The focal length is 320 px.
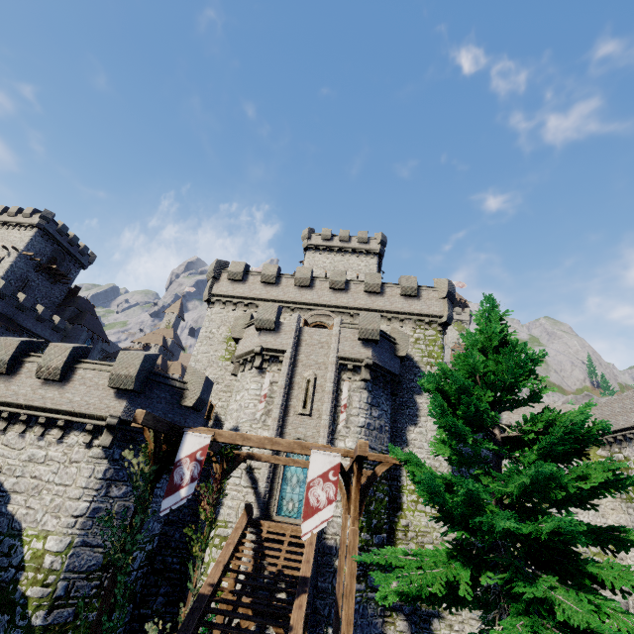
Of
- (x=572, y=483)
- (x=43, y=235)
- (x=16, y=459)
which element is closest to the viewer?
(x=572, y=483)

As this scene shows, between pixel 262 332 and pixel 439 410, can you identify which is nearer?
pixel 439 410

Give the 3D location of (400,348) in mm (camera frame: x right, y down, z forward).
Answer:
(5921, 2207, 22422)

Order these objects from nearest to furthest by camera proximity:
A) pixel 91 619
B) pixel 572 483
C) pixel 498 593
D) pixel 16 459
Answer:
pixel 572 483 → pixel 498 593 → pixel 91 619 → pixel 16 459

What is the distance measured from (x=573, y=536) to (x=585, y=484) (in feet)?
3.54

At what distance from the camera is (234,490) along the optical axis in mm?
17312

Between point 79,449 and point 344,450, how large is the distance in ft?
44.0

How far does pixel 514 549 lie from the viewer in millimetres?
5863

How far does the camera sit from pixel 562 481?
5297 millimetres

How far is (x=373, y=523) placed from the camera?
1720 centimetres

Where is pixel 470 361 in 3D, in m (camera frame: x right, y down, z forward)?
(3.74, 1.08, 7.75)

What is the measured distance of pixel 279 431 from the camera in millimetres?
18359

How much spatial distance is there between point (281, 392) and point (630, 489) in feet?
93.3

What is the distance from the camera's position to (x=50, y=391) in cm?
1576

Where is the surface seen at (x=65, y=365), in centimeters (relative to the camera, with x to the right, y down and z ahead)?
(-1271, 243, 1605)

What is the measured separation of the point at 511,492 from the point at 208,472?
1915 centimetres

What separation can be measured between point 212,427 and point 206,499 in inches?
354

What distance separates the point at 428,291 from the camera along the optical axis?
87.4ft

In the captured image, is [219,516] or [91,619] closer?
[91,619]

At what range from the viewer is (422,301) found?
86.0 ft

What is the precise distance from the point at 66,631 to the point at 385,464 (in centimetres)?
1468

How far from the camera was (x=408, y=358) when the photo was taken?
24234 mm

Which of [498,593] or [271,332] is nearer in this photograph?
[498,593]
